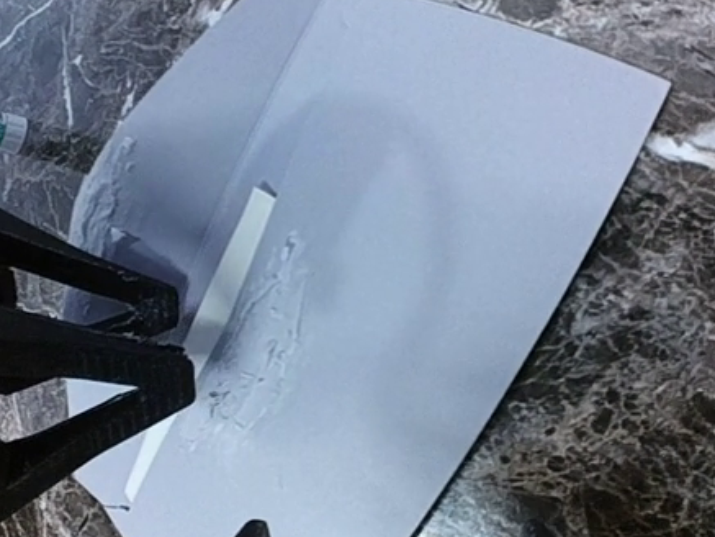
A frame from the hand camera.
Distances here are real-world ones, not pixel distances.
Prompt: Judging from the image, how far is point (310,228) from point (311,61)? Roughly is fine.
Response: 5 cm.

Prompt: how far away is point (218,51) from point (120,136)
Roughly is fine.
Response: 4 cm.

Prompt: How much farther from the camera is point (120,136) than point (684,31)? Roughly is fine.
Response: 7 cm.

Prompt: Point (380,241) or point (218,51), which one's closer?
Response: Point (380,241).

Prompt: Point (35,126): more than 20 cm from the lens or not?
Response: Yes.

Prompt: Report the depth value at point (310,228). Roughly is fine.
Response: 15 cm.

Prompt: Find the depth of point (311,61). Roughly is fine.
Response: 16 cm.

